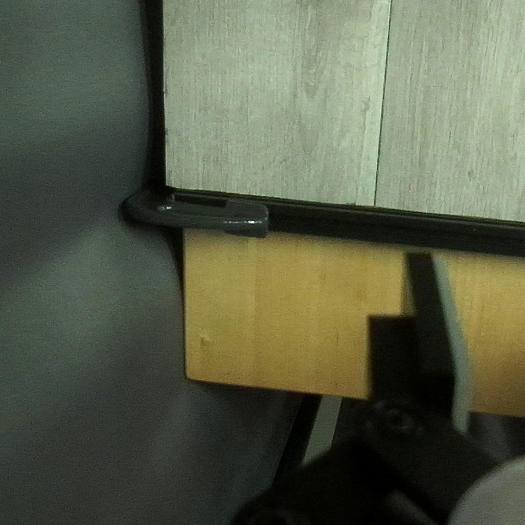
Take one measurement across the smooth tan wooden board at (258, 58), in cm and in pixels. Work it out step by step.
Physical size ≈ 15.3 cm
Endpoints: (165, 58), (384, 58)
Size in the image = 384 − 165 = 219 px
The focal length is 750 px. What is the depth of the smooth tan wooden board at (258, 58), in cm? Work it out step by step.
Distance from the camera = focal length × physical size / size in the image = 750 × 15.3 / 219 = 52.4 cm
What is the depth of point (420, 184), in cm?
53.4
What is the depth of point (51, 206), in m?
0.43
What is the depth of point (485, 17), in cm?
49.1
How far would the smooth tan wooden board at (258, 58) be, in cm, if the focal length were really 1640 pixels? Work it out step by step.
Distance from the camera = focal length × physical size / size in the image = 1640 × 15.3 / 219 = 114.6 cm
